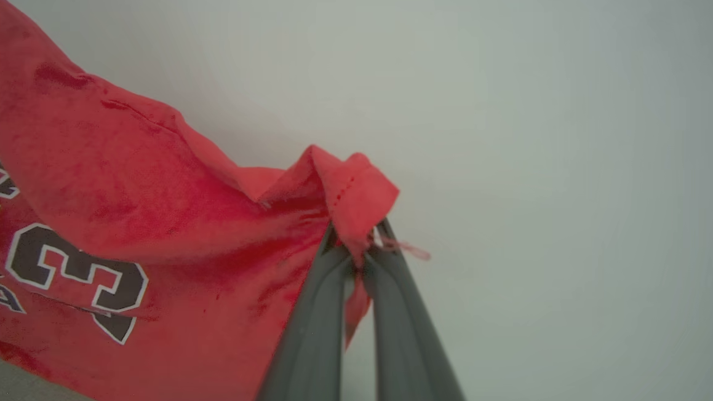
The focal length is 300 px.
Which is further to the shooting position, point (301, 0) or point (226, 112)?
point (226, 112)

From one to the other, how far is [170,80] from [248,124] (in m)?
0.09

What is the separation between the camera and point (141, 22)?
9.96 inches

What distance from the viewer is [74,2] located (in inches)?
10.20

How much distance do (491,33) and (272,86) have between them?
189mm

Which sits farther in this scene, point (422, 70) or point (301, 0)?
point (422, 70)

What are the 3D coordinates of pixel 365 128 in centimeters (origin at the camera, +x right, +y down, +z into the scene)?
(0.8, -6.5, 26.8)

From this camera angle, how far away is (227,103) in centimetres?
27.0

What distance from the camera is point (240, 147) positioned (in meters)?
0.29

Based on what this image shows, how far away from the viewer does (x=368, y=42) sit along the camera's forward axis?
251 millimetres

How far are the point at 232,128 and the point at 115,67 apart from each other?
134mm

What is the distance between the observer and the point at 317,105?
0.26 meters

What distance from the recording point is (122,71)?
0.920 feet

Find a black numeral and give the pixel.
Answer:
[78, 271]

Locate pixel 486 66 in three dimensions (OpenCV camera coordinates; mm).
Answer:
(111, -115, 252)

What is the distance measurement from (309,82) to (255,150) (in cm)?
8.5

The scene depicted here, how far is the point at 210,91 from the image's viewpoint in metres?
0.27

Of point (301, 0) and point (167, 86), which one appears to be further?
point (167, 86)
